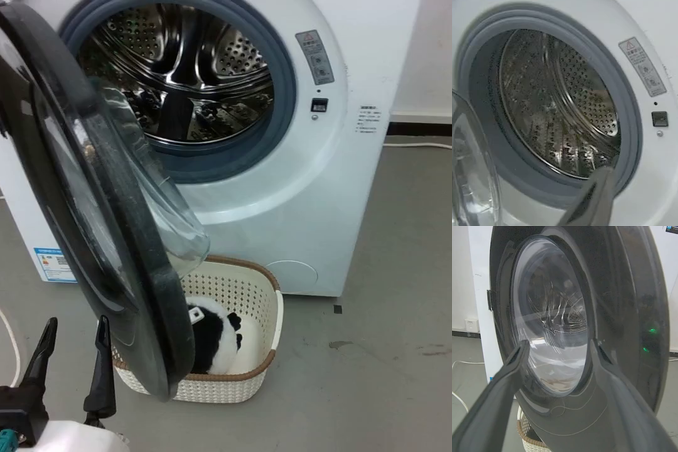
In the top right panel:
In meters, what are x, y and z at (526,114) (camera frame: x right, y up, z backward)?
(-0.076, -0.004, -0.772)

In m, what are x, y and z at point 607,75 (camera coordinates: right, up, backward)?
(0.058, 0.053, -0.478)

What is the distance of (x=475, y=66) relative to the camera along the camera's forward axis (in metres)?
0.639

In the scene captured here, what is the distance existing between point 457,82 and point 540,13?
0.723 ft

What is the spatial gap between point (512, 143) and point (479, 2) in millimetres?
264

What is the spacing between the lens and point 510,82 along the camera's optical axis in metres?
0.730

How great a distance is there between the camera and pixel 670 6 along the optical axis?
0.384 metres

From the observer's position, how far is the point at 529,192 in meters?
0.669

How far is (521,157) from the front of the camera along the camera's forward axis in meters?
0.718

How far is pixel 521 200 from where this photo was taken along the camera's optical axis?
0.684 m

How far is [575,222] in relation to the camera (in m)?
0.088

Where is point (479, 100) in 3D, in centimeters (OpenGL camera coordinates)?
(-14.3, 2.0, -67.5)

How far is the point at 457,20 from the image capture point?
0.615m

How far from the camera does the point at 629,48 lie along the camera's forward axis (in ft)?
1.478
